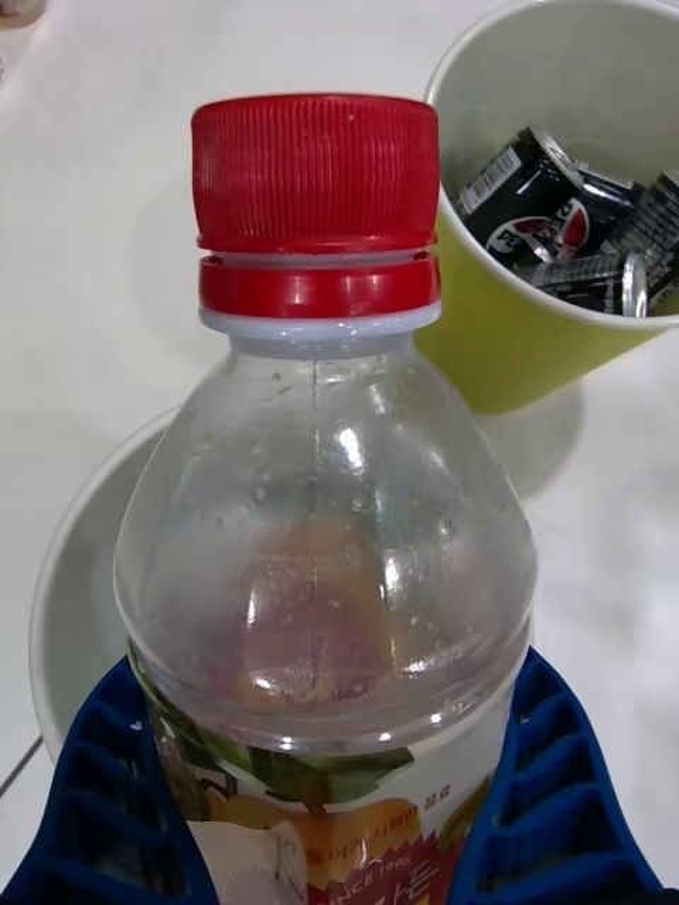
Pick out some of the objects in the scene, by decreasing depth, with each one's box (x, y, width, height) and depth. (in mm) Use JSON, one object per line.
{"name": "black can", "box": [547, 161, 97, 98], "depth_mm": 378}
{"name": "yellow-green bucket", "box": [417, 0, 262, 411], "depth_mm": 350}
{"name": "black can", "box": [454, 127, 129, 139], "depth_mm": 344}
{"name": "black can", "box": [518, 253, 130, 65], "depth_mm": 313}
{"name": "white bowl", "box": [30, 410, 144, 351], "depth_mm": 253}

